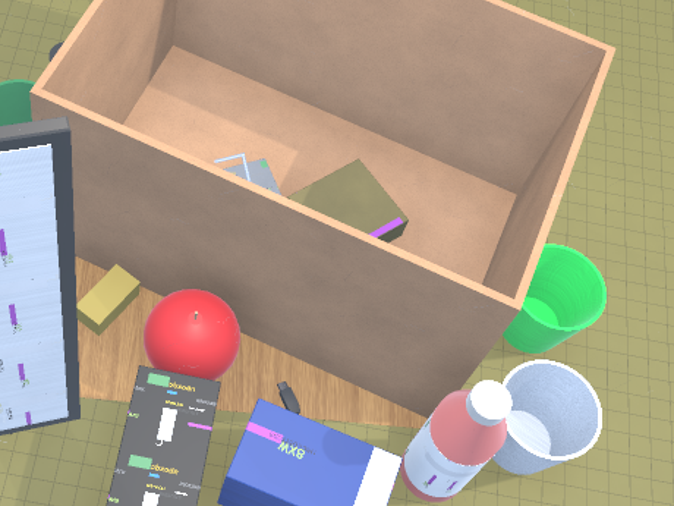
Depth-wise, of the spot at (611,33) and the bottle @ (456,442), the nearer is the bottle @ (456,442).
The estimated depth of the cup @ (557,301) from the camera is one hundred four centimetres.
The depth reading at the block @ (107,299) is ninety-five centimetres.
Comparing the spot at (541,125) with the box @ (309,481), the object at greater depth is the spot at (541,125).
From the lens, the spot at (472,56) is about ninety-eight centimetres away.
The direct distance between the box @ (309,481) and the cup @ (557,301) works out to thirty-one centimetres.
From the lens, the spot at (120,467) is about eighty-three centimetres away.
